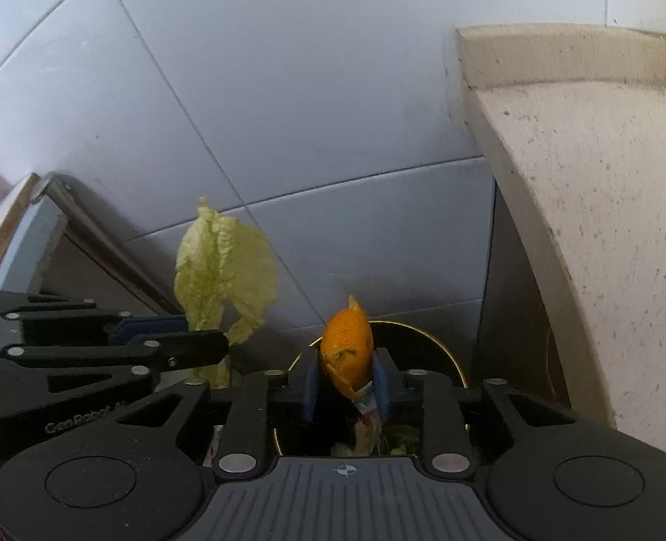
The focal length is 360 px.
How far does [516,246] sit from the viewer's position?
0.25 meters

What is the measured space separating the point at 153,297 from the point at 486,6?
0.45 m

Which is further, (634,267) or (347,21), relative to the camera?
(347,21)

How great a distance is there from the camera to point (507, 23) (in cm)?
17.6

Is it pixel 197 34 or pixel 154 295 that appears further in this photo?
pixel 154 295

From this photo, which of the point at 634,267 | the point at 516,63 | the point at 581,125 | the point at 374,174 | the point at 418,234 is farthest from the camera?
the point at 418,234

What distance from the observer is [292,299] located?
462mm

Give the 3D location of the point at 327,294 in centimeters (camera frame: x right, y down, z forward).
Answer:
(-0.6, 3.0, 45.0)

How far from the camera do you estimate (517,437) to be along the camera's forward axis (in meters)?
0.06

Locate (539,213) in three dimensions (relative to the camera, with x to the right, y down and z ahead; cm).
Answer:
(9.3, -2.6, 14.3)

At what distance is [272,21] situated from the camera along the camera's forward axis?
0.612ft

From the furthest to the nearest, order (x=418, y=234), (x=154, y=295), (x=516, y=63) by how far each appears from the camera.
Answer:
(x=154, y=295) > (x=418, y=234) > (x=516, y=63)

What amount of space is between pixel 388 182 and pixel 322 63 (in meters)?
0.12

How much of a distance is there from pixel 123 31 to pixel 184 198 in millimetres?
170

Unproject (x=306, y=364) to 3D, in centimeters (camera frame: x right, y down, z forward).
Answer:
(-0.9, 3.0, 11.2)

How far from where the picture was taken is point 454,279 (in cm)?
42.1

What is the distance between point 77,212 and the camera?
289 mm

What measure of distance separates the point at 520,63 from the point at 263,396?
0.795 feet

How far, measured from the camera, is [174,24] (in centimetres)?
18.1

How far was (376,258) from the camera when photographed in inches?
15.37

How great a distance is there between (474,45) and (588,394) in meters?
0.20

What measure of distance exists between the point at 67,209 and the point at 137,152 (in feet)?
0.33
